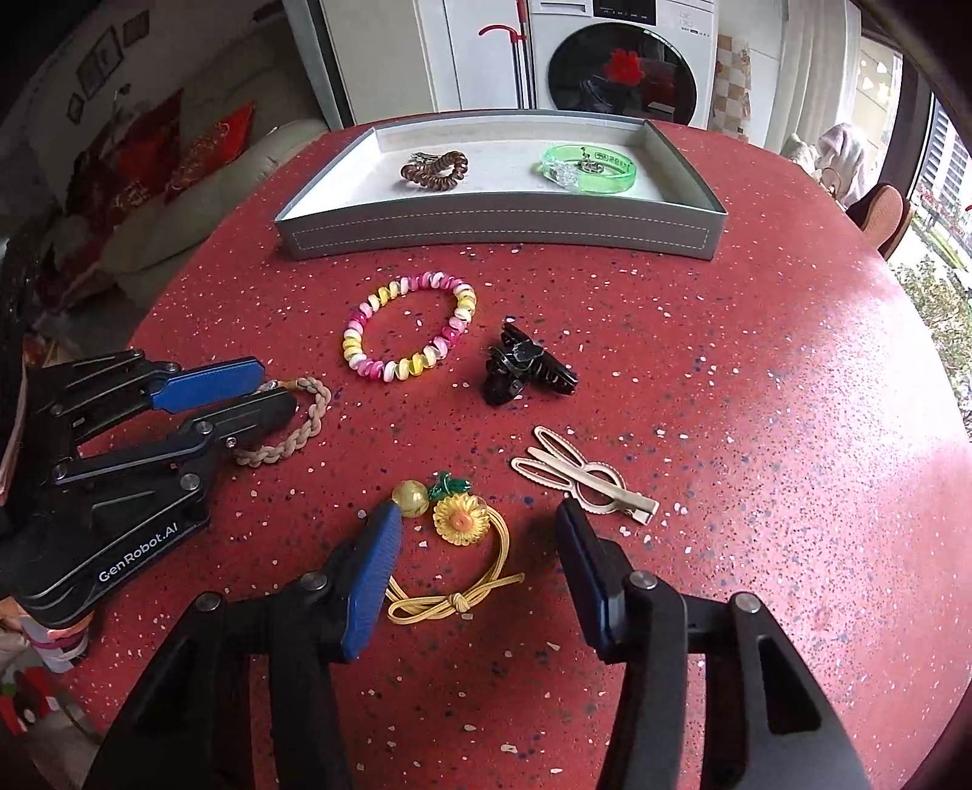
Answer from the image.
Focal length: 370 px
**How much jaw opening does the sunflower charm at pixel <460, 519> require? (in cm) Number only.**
1.8

